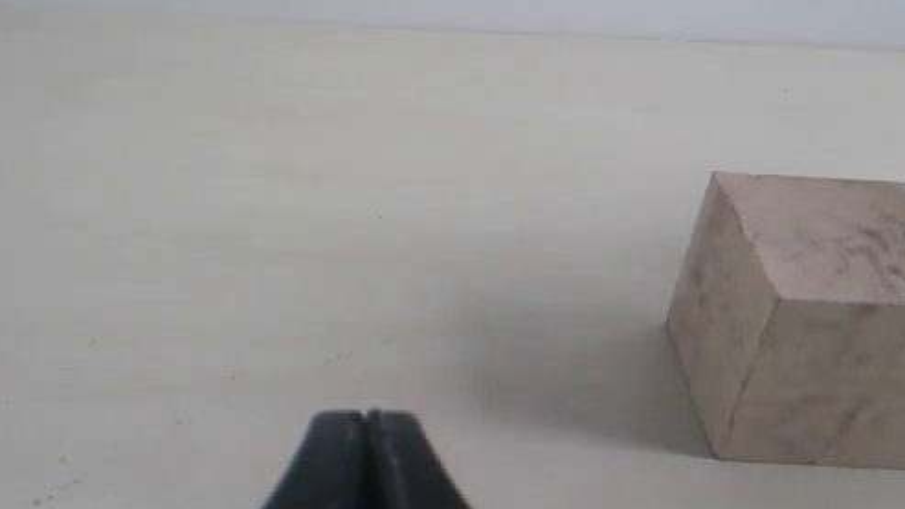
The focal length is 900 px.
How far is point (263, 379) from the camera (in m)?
0.367
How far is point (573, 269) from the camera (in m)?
0.426
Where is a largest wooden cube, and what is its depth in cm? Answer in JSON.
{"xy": [817, 322], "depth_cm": 29.3}
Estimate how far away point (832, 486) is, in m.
0.325
